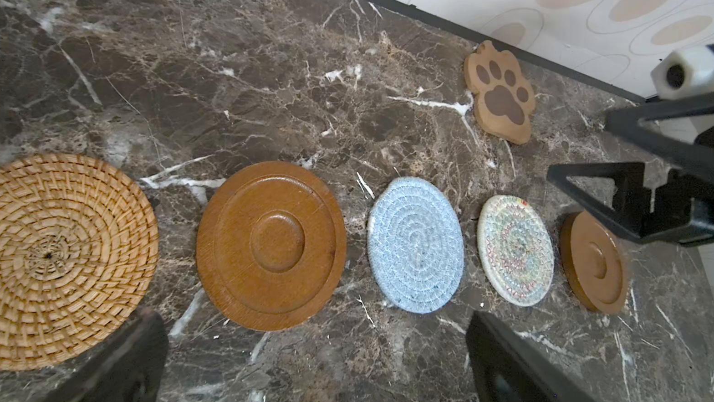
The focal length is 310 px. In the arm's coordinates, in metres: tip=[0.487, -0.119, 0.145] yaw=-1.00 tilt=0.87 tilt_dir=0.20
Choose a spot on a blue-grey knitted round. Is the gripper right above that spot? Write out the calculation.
Blue-grey knitted round: pixel (414, 231)
Where the gripper would land: (241, 299)
Offset right in the image ≈ 0.150 m
Offset up in the image ≈ 0.046 m
Image right, in the arm's axes = (cos(yaw), sin(yaw)) = (cos(-1.00), sin(-1.00)) = (0.540, -0.841)
Image up, in the arm's axes = (-sin(yaw), cos(yaw)) = (0.841, 0.540)
Move = offset right * image right + offset up * image up = 0.150 * (0.540, -0.841) + 0.046 * (0.841, 0.540) = (0.120, -0.101) m
New position = tip + move = (0.487, -0.119) + (0.120, -0.101) = (0.607, -0.220) m
Length of the move = sqrt(0.120^2 + (-0.101)^2) = 0.157 m
Lined up (within 0.02 m)? 0.157 >= 0.02, so no
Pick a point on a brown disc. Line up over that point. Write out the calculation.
Brown disc: pixel (272, 233)
Where the gripper would land: (241, 299)
Offset right in the image ≈ 0.019 m
Offset up in the image ≈ 0.040 m
Image right, in the arm's axes = (cos(yaw), sin(yaw)) = (cos(-1.00), sin(-1.00)) = (0.540, -0.841)
Image up, in the arm's axes = (-sin(yaw), cos(yaw)) = (0.841, 0.540)
Move = offset right * image right + offset up * image up = 0.019 * (0.540, -0.841) + 0.040 * (0.841, 0.540) = (0.044, 0.006) m
New position = tip + move = (0.487, -0.119) + (0.044, 0.006) = (0.531, -0.113) m
Length of the move = sqrt(0.044^2 + 0.006^2) = 0.044 m
Lined up before moving (within 0.02 m)? 0.044 >= 0.02, so no
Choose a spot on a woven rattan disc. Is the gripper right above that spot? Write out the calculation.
Woven rattan disc: pixel (35, 261)
Where the gripper would land: (241, 299)
Offset right in the image ≈ -0.113 m
Offset up in the image ≈ 0.022 m
Image right, in the arm's axes = (cos(yaw), sin(yaw)) = (cos(-1.00), sin(-1.00)) = (0.540, -0.841)
Image up, in the arm's axes = (-sin(yaw), cos(yaw)) = (0.841, 0.540)
Move = offset right * image right + offset up * image up = -0.113 * (0.540, -0.841) + 0.022 * (0.841, 0.540) = (-0.043, 0.107) m
New position = tip + move = (0.487, -0.119) + (-0.043, 0.107) = (0.444, -0.012) m
Length of the move = sqrt((-0.043)^2 + 0.107^2) = 0.115 m
Lined up (within 0.02 m)? 0.115 >= 0.02, so no
